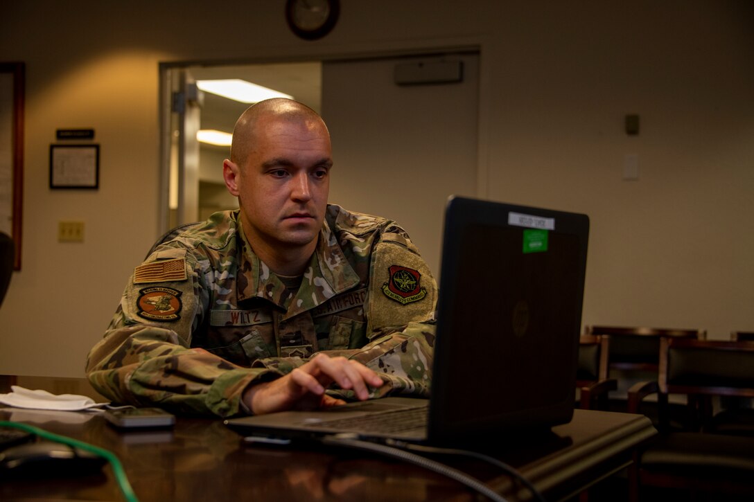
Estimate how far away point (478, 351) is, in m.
0.92
